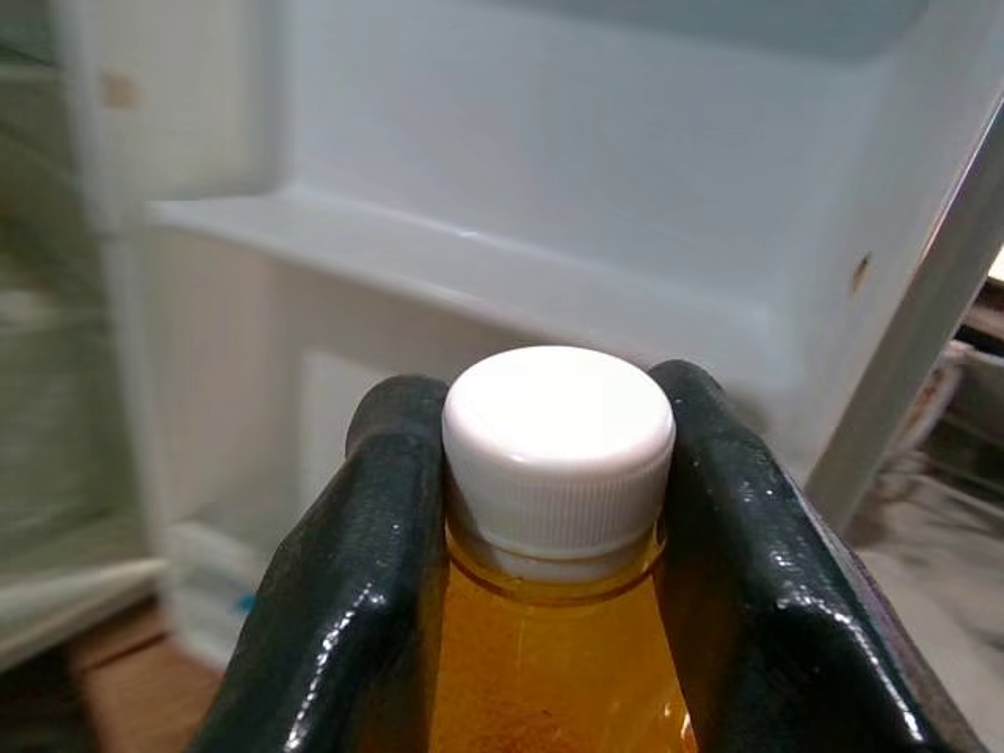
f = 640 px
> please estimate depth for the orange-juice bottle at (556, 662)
8.0 centimetres
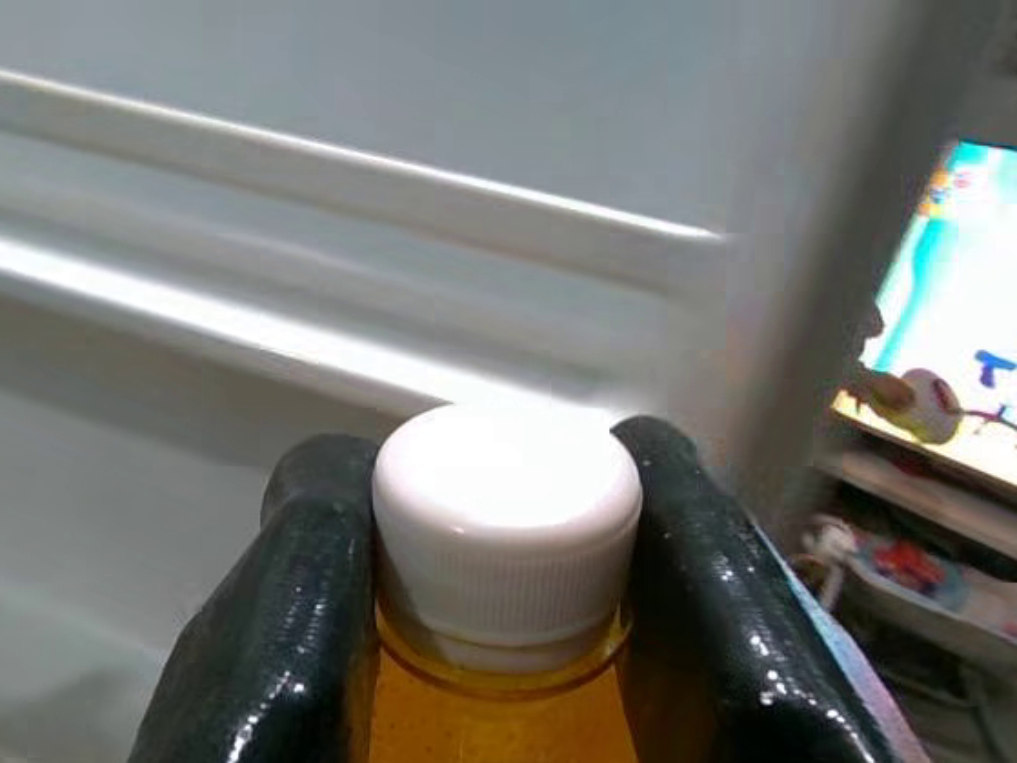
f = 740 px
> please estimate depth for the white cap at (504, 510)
7.0 centimetres
